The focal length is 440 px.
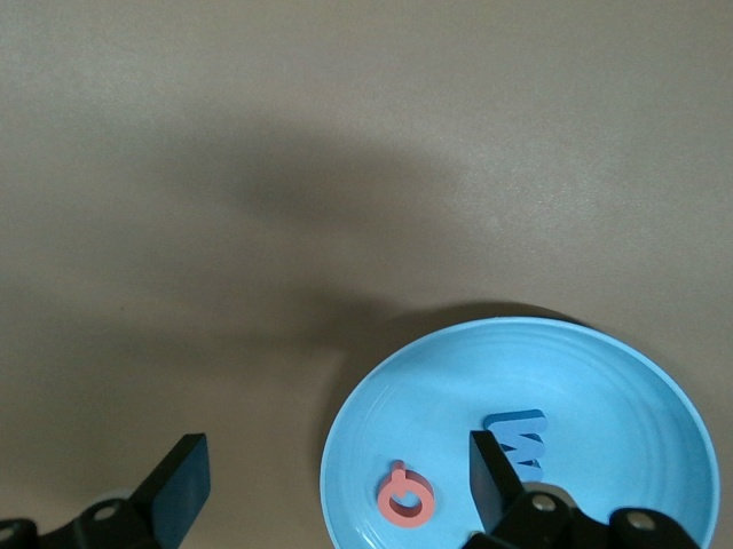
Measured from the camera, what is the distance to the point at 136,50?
0.223m

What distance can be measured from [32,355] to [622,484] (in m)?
0.349

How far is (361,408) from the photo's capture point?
233mm

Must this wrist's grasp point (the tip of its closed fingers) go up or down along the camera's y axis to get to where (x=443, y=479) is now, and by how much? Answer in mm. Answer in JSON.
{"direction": "down", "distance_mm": 56}

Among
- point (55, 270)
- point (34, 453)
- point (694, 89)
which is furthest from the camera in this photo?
point (34, 453)

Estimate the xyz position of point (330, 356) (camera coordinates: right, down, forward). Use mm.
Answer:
(-21, 44, 246)

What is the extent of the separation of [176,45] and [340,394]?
0.202 metres

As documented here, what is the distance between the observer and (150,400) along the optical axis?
0.265 metres

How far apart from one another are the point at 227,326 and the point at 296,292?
4.5 centimetres

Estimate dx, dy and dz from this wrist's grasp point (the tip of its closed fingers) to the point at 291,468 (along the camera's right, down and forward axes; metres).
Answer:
(-0.036, 0.055, 0.100)

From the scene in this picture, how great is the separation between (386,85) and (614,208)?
4.96 inches

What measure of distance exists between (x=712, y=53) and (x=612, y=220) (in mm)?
82

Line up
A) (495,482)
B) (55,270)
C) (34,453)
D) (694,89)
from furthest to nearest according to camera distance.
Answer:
(34,453) > (55,270) > (694,89) > (495,482)

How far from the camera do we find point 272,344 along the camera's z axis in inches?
9.78

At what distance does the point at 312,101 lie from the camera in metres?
0.219

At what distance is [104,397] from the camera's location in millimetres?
267

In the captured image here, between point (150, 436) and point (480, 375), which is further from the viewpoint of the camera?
point (150, 436)

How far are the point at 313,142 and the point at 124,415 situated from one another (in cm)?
20.1

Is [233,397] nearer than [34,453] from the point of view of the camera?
Yes

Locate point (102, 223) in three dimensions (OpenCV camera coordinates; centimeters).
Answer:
(-14.8, -2.9, 24.4)

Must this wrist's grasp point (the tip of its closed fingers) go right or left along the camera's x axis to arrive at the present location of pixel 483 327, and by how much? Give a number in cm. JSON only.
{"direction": "right", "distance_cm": 6.5}

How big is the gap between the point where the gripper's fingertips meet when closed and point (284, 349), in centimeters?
9.4

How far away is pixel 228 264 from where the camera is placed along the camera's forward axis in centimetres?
24.1

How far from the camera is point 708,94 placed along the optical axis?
0.200 m

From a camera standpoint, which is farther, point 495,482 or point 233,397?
point 233,397

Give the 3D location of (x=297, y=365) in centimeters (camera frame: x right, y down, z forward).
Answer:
(-4.0, 5.0, 24.9)

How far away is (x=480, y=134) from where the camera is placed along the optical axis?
0.214m
